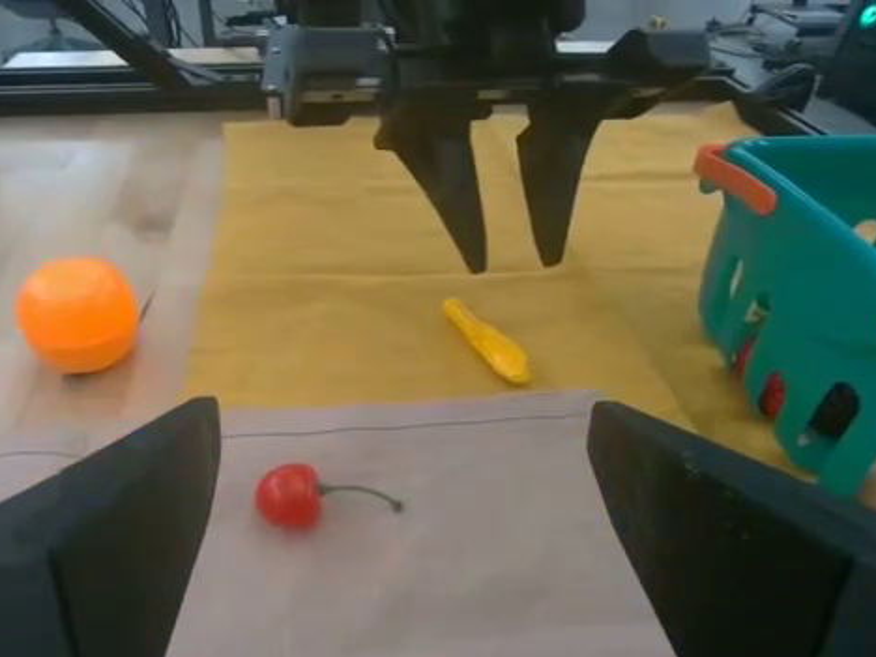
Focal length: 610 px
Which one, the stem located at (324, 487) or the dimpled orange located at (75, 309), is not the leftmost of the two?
The stem.
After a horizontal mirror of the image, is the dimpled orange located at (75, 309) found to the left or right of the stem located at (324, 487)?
Right.
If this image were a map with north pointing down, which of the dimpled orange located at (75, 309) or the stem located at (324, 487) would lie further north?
The stem.
